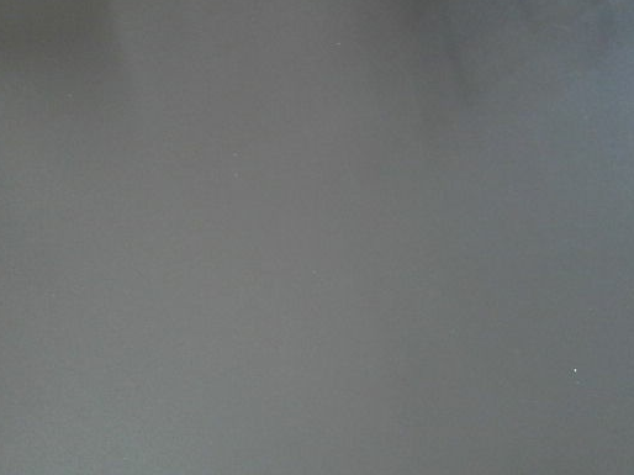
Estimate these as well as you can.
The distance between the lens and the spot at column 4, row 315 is 326 mm.
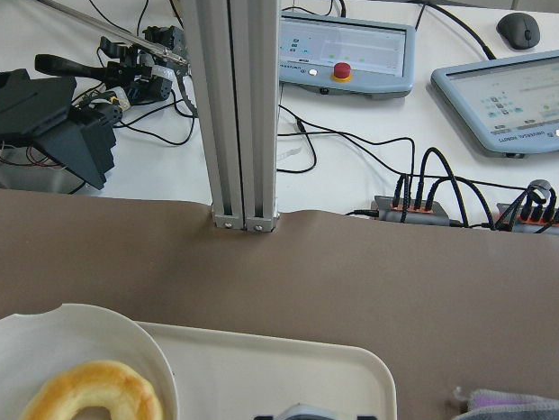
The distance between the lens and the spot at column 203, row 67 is 294 mm.
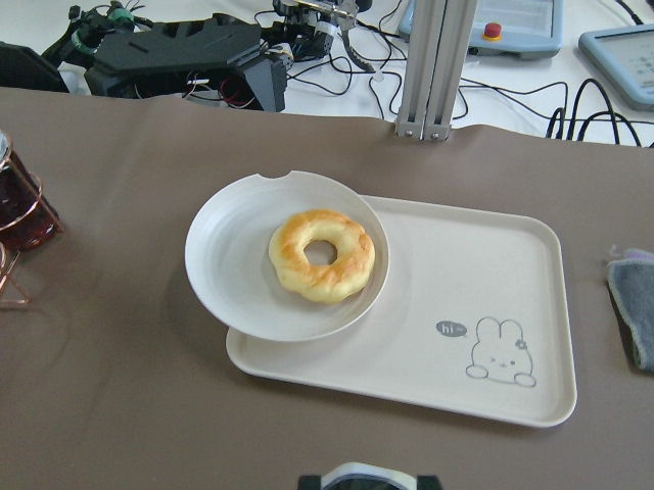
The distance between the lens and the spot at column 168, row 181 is 569 mm.
